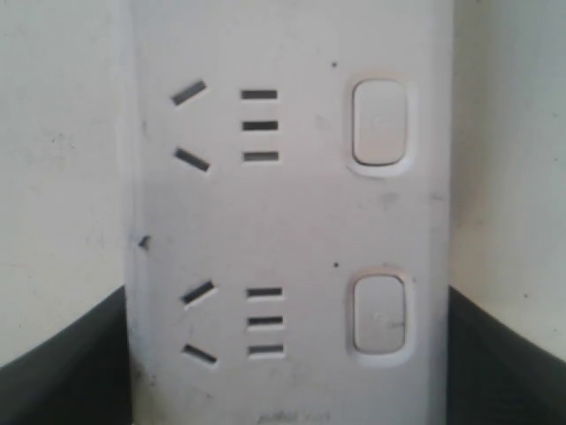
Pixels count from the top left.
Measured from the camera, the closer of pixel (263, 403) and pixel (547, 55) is pixel (263, 403).
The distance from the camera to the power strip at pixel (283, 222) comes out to 7.8 cm.
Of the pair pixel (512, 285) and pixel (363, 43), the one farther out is pixel (512, 285).
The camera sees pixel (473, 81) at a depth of 12.7 cm.
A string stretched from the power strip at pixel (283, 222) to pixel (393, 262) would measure 2.1 cm.
